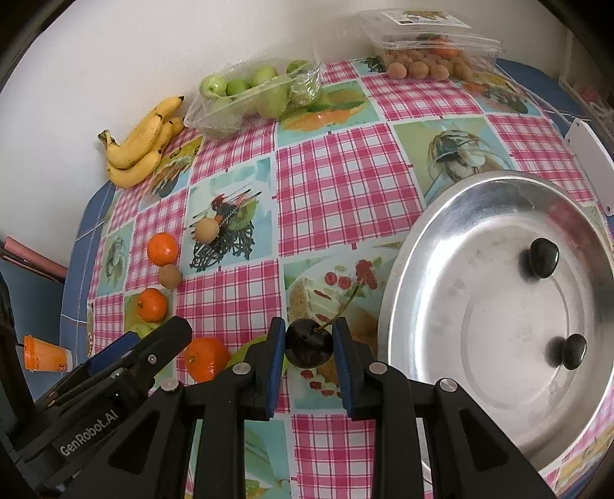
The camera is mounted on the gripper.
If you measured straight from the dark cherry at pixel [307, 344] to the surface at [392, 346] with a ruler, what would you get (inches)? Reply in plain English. The dark cherry at pixel [307, 344] and the surface at [392, 346] sit about 1.9 in from each other.
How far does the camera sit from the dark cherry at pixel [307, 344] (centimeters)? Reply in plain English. The dark cherry at pixel [307, 344] has a depth from the camera of 12.0 cm.
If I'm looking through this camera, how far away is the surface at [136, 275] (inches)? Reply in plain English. Relative to the camera, the surface at [136, 275] sits at a depth of 10.2 in.
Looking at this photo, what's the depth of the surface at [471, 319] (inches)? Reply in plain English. The distance between the lens and the surface at [471, 319] is 5.2 in.
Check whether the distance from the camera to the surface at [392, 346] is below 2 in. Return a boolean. false
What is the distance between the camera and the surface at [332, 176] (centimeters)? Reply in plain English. Along the camera's viewing axis, the surface at [332, 176] is 20.1 cm out.
